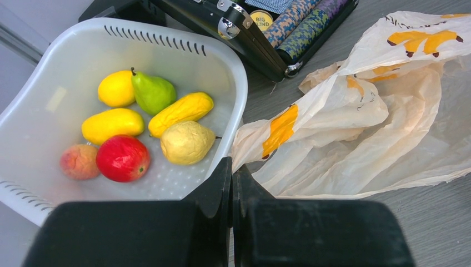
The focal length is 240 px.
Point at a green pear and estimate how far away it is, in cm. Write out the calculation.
Pixel: (154, 91)
Edge pixels: (134, 88), (173, 102)
Span in pixels = √((173 - 134)² + (102 - 88)²) = 41 px
True span ≈ 6.9 cm
Distance = focal length · true span / span in pixels = 240 · 6.9 / 41 = 40.4 cm
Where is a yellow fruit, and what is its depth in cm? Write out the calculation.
Pixel: (191, 107)
Edge pixels: (149, 129), (210, 98)
Span in pixels = √((210 - 149)² + (129 - 98)²) = 68 px
True span ≈ 11.9 cm
Distance = focal length · true span / span in pixels = 240 · 11.9 / 68 = 42.0 cm
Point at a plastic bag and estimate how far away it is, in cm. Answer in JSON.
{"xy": [370, 137], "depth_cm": 25.5}
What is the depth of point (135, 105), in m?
0.467
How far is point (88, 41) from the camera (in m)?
0.396
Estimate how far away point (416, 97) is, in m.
0.273
